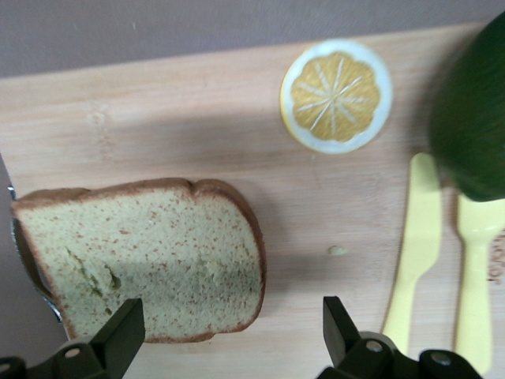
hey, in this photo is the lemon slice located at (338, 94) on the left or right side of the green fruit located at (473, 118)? left
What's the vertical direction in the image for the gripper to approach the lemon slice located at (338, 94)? up
